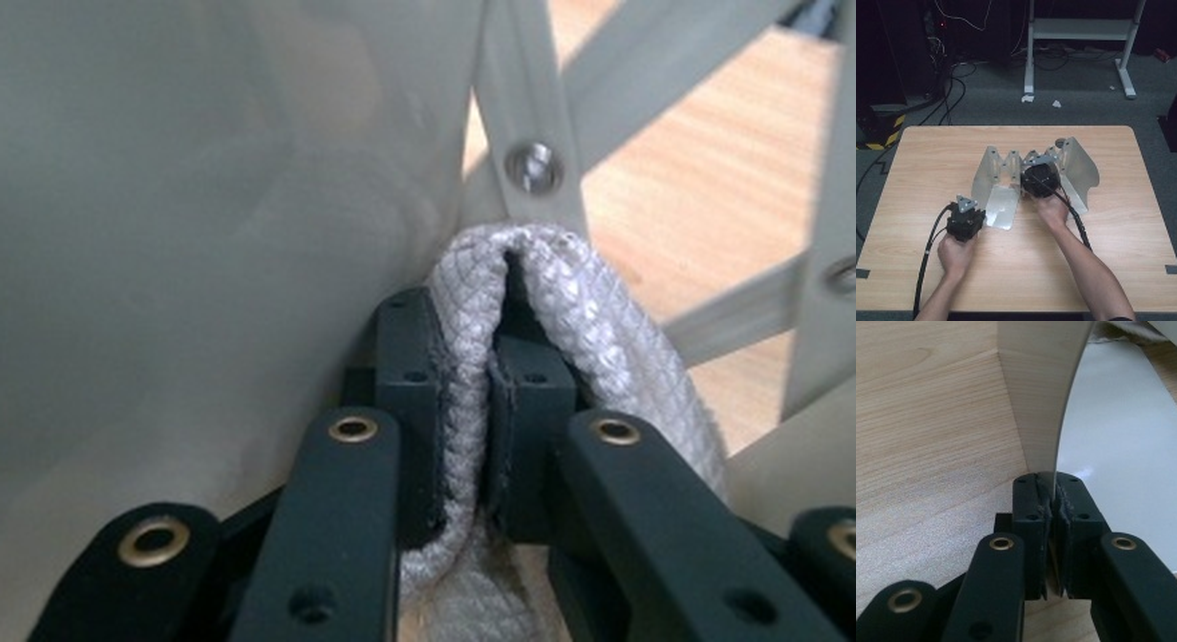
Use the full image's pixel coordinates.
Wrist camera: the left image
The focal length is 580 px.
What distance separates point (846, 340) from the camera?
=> 9.5 centimeters
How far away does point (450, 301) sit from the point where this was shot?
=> 9.6 centimeters
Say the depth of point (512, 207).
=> 8.6 centimeters
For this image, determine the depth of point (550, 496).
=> 8.0 centimeters
